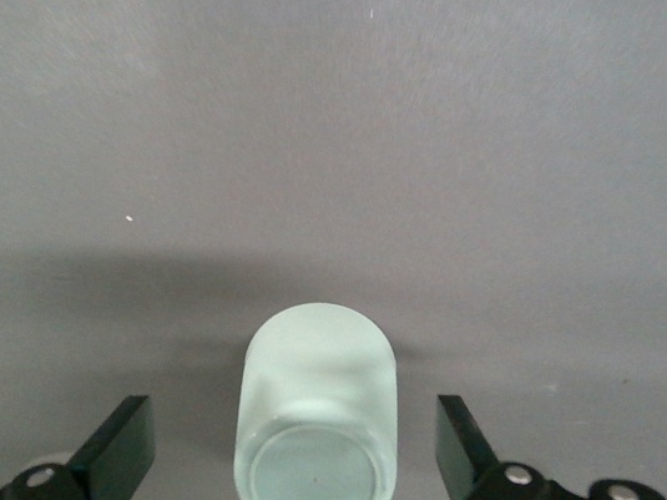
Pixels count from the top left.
(1) Camera-to-point at (451, 190) range? I need it in metres. A rough figure will do.
Solution: About 0.23 m.
(2) Camera-to-point at (473, 149) range? I need it in metres. A rough figure will do.
Solution: About 0.23 m.
(3) Please tell me the depth of the point at (338, 185) as seen from the camera. I need it in metres. A rough figure will do.
Solution: About 0.23 m.
(4) Who's closer to the camera, the point at (620, 393) or the point at (641, 16)?
Solution: The point at (641, 16).
(5) Estimate the camera's range to the point at (25, 332). I need it in metres. A rough figure will do.
Solution: About 0.24 m.
(6) In this picture, how far from the camera is the point at (151, 188)? I need it in metres. A rough figure will do.
Solution: About 0.23 m.
